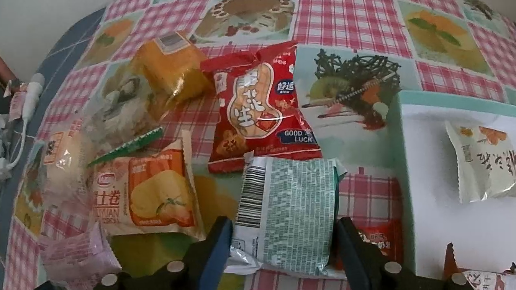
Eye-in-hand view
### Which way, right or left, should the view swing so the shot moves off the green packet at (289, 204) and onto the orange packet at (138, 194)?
Left.

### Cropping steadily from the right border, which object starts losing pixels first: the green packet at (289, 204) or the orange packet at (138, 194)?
The green packet.

